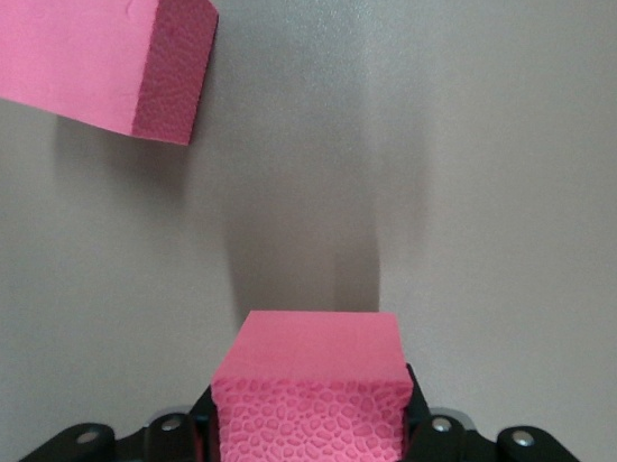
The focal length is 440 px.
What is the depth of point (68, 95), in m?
0.132
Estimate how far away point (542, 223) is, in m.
0.206
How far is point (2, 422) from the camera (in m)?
0.209
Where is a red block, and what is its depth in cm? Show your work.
Position in the image: (311, 412)
Edges: (217, 405), (406, 405)
Span in pixels = 406 − 217 = 189 px
Physical span ≈ 5.4 cm
Depth = focal length × physical span ÷ span in pixels = 440 × 5.4 ÷ 189 = 12.6 cm
